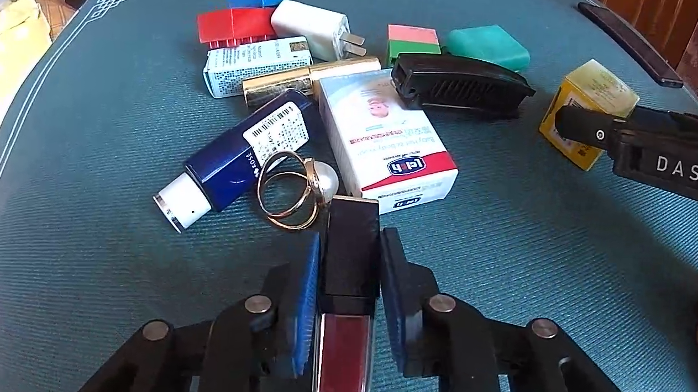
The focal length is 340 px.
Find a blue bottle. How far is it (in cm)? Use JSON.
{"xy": [246, 159], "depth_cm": 14.5}
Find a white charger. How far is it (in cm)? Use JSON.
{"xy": [309, 35], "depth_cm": 20.7}
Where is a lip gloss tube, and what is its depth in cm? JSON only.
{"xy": [343, 363], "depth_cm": 9.0}
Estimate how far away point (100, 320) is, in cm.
10.9
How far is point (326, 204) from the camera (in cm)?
14.1
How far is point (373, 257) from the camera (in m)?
0.11
